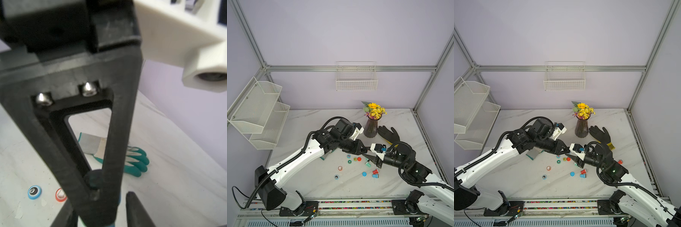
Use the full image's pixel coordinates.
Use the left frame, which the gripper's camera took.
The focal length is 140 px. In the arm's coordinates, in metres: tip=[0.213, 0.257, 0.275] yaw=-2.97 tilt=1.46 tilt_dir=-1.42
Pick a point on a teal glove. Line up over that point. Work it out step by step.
Teal glove: at (135, 160)
Spot straight below the gripper: (101, 200)
Offset right in the image: about 0.149 m
Offset up in the image: about 0.240 m
Image right, in the arm's axes = (cos(yaw), sin(yaw)) = (cos(-2.97), sin(-2.97)) = (-0.985, -0.171)
Image up, in the arm's axes = (-sin(yaw), cos(yaw)) = (0.171, -0.985)
Move = offset right * image right + offset up * image up = 0.149 * (-0.985, -0.171) + 0.240 * (0.171, -0.985) = (-0.106, -0.262) m
New position = tip + move = (0.213, 0.257) + (-0.106, -0.262) = (0.107, -0.005) m
Distance to move = sqrt((-0.106)^2 + (-0.262)^2) = 0.283 m
Lined up before the move (within 0.02 m)? 0.283 >= 0.02, so no
